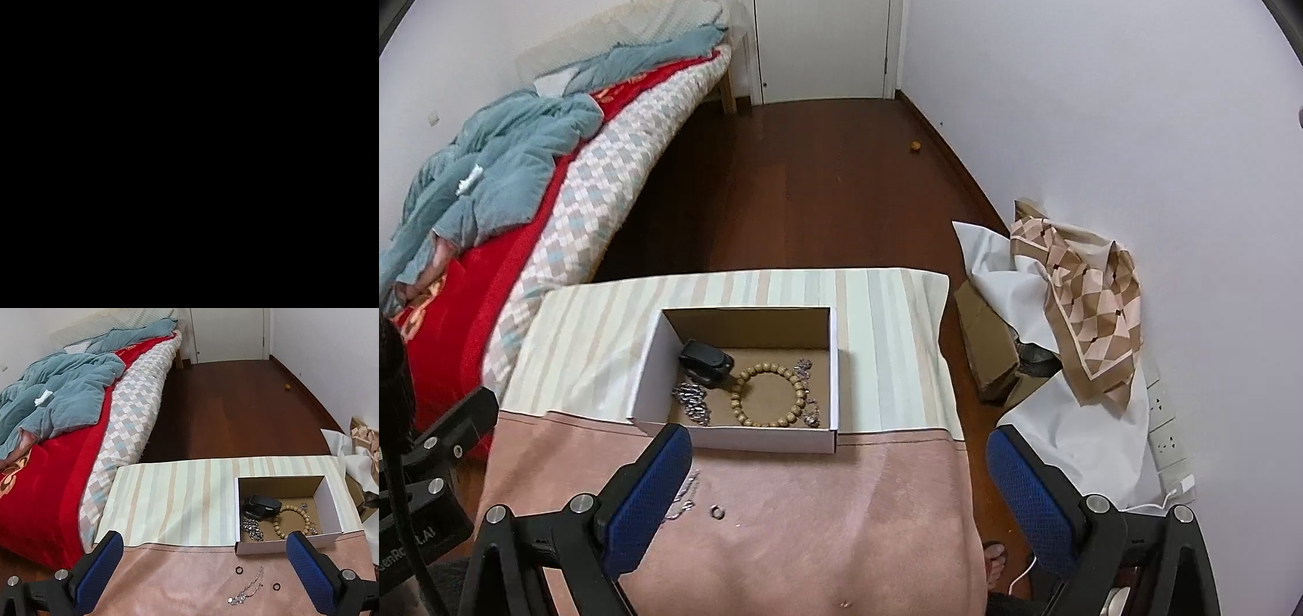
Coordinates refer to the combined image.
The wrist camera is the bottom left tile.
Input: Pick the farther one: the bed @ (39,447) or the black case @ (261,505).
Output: the bed
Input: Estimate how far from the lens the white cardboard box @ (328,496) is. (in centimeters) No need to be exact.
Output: about 30 centimeters
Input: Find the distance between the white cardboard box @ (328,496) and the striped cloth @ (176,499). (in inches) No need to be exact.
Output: about 12 inches
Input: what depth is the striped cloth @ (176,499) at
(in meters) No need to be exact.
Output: about 0.42 meters
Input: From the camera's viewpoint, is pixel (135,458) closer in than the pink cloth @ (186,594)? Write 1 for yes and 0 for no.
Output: 0
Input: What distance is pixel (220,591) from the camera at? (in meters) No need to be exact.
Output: about 0.28 meters
